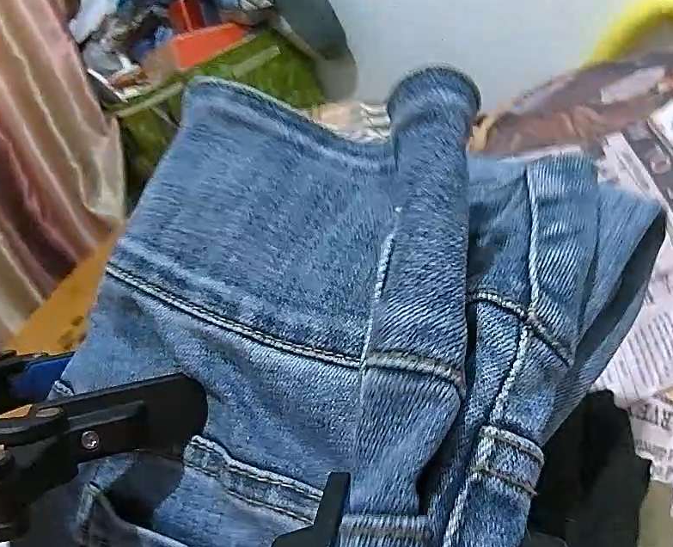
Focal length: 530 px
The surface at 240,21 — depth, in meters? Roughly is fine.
1.36 m
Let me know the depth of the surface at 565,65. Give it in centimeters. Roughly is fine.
117 cm
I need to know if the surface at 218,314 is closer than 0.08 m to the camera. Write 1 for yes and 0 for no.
0
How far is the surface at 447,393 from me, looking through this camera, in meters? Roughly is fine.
0.09 m
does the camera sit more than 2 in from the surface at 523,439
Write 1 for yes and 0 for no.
1
